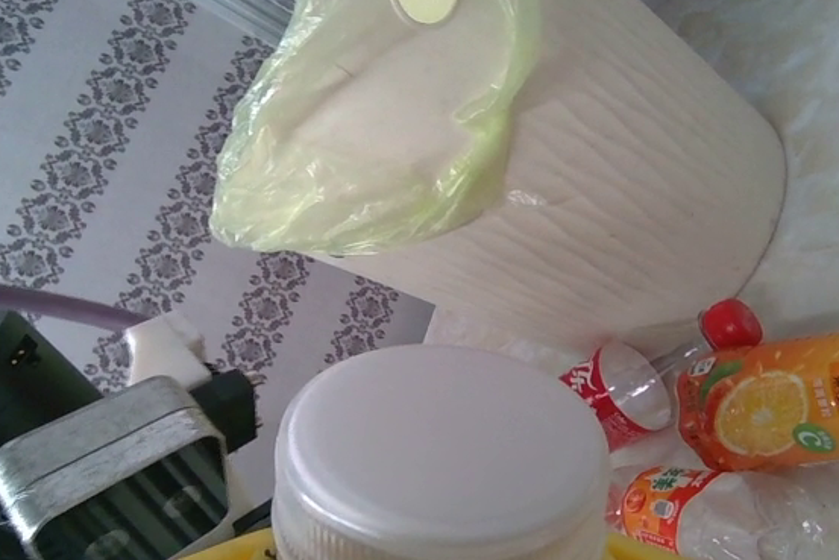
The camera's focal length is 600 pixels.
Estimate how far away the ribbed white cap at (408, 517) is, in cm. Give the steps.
Actual size ~ 3.8 cm
Edges: (272, 517), (604, 517)
Size in the image = 604 - 272 = 332 px
Depth = focal length * actual size / size in the image = 600 * 3.8 / 332 = 6.9 cm
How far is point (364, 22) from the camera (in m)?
0.24
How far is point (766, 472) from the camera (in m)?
0.28
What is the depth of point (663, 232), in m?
0.34
